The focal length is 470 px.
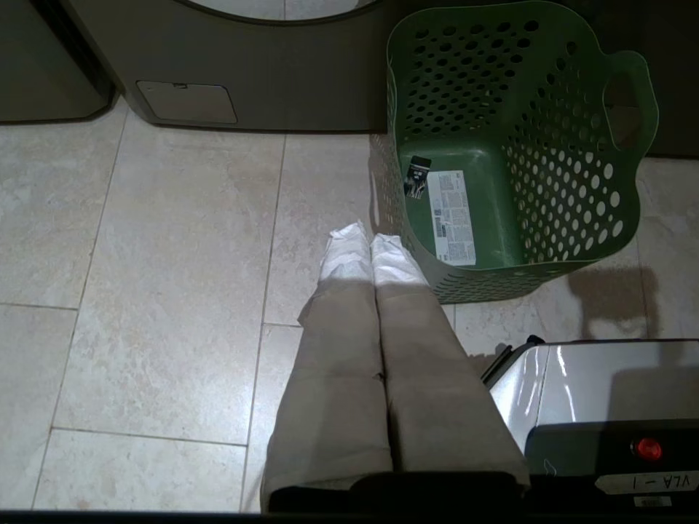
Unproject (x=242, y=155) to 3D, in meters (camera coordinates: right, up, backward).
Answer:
(-0.213, 0.211, -0.921)

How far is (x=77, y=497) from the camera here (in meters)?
0.722

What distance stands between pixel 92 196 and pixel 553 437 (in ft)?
2.858

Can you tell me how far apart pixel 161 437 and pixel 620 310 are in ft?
2.645

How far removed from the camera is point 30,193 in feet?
2.897

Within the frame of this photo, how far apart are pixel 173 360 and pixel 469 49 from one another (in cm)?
68.8

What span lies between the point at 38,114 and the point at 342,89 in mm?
605

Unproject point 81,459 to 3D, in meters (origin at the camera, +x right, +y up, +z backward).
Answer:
(-0.441, -0.325, -0.740)

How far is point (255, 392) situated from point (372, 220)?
37.3 cm

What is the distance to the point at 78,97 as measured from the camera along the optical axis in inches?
33.45

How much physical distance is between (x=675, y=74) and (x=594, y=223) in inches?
10.97

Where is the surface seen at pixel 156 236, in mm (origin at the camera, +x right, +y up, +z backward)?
(-364, 49, -865)

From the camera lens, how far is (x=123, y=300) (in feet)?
2.709

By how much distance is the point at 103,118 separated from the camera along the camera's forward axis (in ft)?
3.064

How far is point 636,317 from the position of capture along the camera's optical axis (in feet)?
2.705

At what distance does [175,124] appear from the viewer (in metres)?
0.902

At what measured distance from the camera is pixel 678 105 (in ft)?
2.526

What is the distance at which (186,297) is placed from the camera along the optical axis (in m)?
0.829
